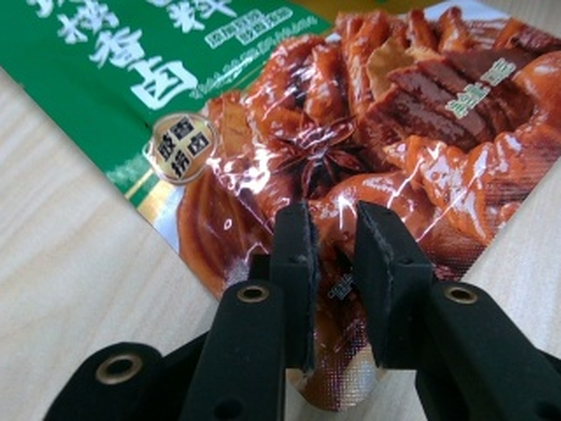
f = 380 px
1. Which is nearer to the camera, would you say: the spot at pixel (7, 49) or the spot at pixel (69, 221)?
The spot at pixel (69, 221)
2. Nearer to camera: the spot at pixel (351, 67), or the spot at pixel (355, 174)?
The spot at pixel (355, 174)
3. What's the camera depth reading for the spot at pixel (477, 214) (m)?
0.114 m
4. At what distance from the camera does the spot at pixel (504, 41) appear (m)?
0.149 m
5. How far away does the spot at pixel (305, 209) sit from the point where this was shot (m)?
0.092 m
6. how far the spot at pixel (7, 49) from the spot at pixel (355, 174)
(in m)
0.144 m
